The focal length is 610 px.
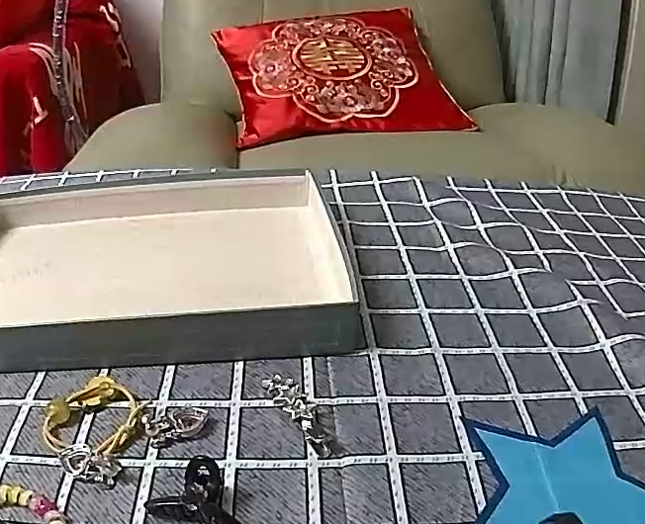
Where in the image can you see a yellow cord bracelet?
(94, 420)

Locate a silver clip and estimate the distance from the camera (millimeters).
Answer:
(302,412), 306 millimeters

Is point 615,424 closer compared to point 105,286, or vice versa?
point 615,424

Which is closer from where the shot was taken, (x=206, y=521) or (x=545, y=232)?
(x=206, y=521)

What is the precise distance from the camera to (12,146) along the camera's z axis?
91.5cm

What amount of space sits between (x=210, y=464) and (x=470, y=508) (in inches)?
4.71

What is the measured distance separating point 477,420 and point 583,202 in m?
0.361

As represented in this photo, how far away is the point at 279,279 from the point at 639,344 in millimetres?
248

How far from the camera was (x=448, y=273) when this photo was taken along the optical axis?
1.443ft

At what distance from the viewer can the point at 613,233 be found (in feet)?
1.717

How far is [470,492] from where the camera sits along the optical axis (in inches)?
10.39

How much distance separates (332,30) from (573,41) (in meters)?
0.518

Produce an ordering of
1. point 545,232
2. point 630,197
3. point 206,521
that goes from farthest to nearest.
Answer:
1. point 630,197
2. point 545,232
3. point 206,521

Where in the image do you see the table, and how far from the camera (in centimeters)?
[584, 346], 36.7 centimeters

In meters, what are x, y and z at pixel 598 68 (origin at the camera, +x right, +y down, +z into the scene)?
(0.603, -0.438, 1.194)

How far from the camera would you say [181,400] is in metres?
0.310

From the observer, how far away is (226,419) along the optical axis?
0.300 m

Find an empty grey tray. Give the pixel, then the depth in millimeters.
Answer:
[129, 341], 323 millimeters

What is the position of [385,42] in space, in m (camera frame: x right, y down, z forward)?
(0.126, -0.429, 1.127)

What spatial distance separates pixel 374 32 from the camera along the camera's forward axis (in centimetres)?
114.3

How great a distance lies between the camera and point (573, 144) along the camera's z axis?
960 mm
